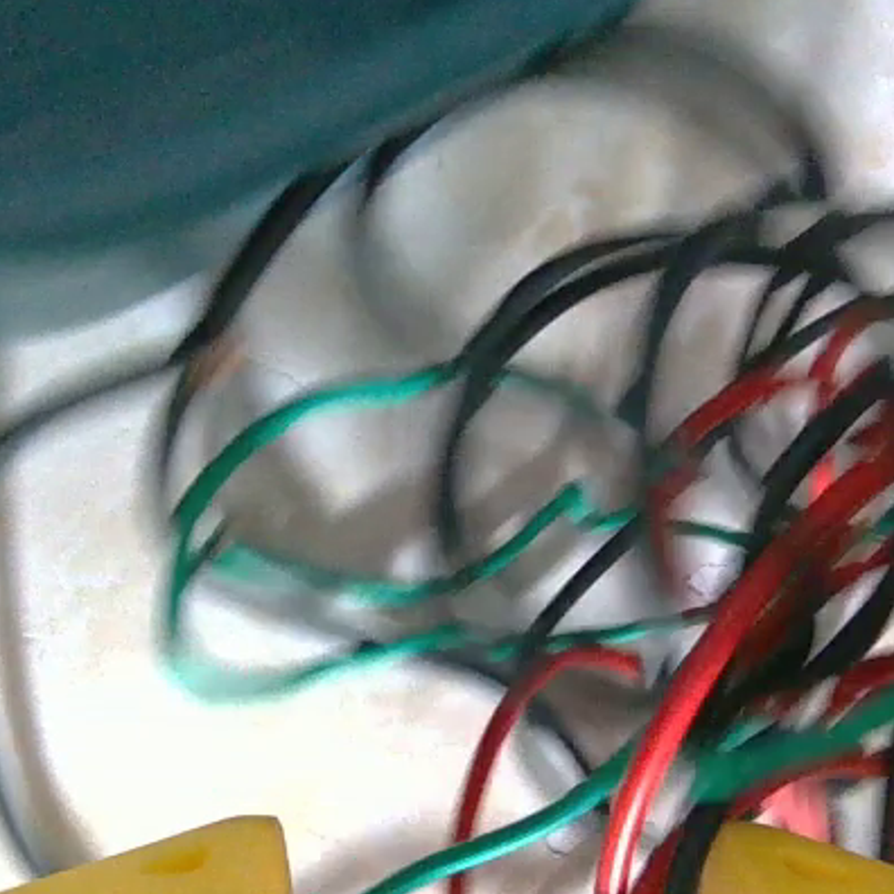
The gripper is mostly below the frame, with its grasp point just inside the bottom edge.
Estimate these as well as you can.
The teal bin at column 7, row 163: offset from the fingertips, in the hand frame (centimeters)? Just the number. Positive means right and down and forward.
[-6.5, -6.6, 5.9]
